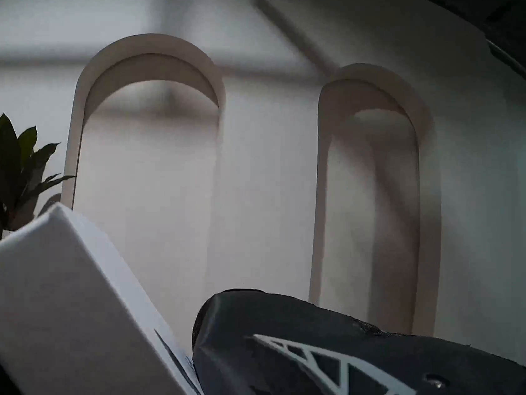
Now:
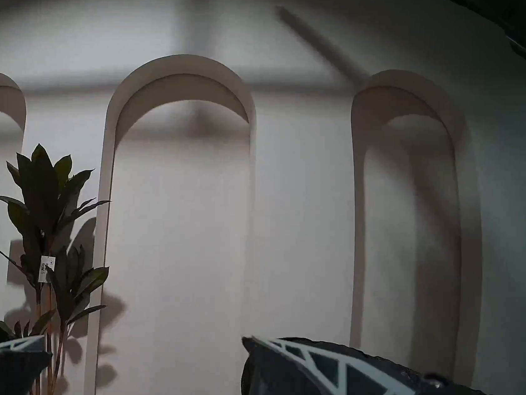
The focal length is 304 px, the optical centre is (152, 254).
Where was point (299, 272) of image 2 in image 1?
[259, 254]
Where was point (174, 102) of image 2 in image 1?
[146, 81]
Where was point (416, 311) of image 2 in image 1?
[372, 297]
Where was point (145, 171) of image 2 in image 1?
[113, 149]
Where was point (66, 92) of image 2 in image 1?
[35, 64]
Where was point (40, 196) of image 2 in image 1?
[3, 168]
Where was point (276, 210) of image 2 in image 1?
[240, 194]
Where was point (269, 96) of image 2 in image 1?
[240, 81]
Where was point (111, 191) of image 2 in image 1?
[78, 167]
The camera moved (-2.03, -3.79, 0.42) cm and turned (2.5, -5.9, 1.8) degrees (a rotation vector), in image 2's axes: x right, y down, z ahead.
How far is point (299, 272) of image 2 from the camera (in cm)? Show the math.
In image 1: (259, 254)
Lens distortion: small
Corrected for the turn = (259, 254) rotated by (-2.5, 5.9, -1.8) degrees = (296, 264)
Disparity in y = 264 − 272 = -8 px, too small to triangulate
Depth ≈ 142.3 cm
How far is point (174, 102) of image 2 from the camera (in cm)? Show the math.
In image 1: (146, 81)
Lens distortion: too large to triangulate
Depth ≈ 177.0 cm
